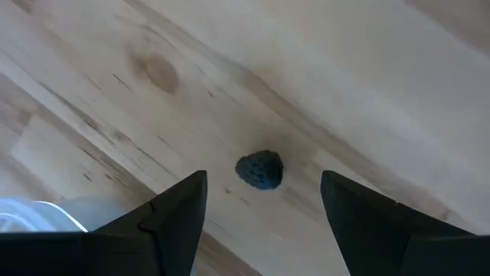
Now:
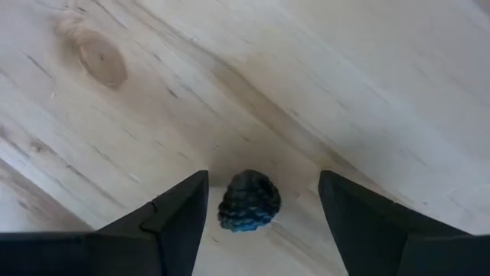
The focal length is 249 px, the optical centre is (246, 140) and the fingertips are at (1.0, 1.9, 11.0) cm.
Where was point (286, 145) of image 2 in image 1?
[294, 128]
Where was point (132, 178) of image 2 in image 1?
[183, 156]
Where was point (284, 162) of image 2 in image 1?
[293, 141]
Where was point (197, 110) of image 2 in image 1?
[229, 106]
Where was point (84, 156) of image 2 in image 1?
[150, 142]
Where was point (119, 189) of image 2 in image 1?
[174, 165]
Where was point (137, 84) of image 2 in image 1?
[185, 89]
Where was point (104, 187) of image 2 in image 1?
[163, 163]
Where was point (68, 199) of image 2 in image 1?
[139, 173]
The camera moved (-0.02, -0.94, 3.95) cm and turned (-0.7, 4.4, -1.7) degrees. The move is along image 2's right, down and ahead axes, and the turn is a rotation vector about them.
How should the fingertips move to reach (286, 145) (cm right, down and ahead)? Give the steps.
Match in image 1: (294, 128)
Lens distortion: small
With the camera's turn undone = (294, 128) rotated by (0.7, -4.4, 1.7) degrees = (275, 126)
Disparity in y = 126 - 145 = -19 px
Pixels from centre = 126 - 140 = -14 px
Depth = (focal length * move down - pixels from centre * move ahead) / disparity = (249 * (-0.94) - (-14) * 3.95) / (-19) = (-234.06 - (-55.3)) / (-19) = -178.76 / (-19) = 9.4 cm
Right of the camera = (x - centre x) * depth / focal length = (286 - 246) * 9.4 / 249 = 1.5 cm
Down from the camera = (y - centre y) * depth / focal length = (145 - 140) * 9.4 / 249 = 0.2 cm
From the fingertips = (right, down, depth) - fingertips = (1.5, 0.2, 9.4) - (1.0, 1.9, 11.0) = (0.5, -1.7, -1.6) cm
Between the fingers? no
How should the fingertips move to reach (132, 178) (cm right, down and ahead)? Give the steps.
Match in image 1: (183, 156)
Lens distortion: small
With the camera's turn undone = (183, 156) rotated by (0.7, -4.4, 1.7) degrees = (162, 151)
Disparity in x = 162 - 132 = 30 px
Pixels from centre = 162 - 246 = -84 px
Depth = (focal length * move right - pixels from centre * move ahead) / disparity = (249 * (-0.02) - (-84) * 3.95) / 30 = (-4.98 - (-331.8)) / 30 = 326.82 / 30 = 10.9 cm
Right of the camera = (x - centre x) * depth / focal length = (132 - 246) * 10.9 / 249 = -5.0 cm
Down from the camera = (y - centre y) * depth / focal length = (178 - 140) * 10.9 / 249 = 1.7 cm
From the fingertips = (right, down, depth) - fingertips = (-5.0, 1.7, 10.9) - (1.0, 1.9, 11.0) = (-6.0, -0.2, -0.1) cm
Between the fingers? no
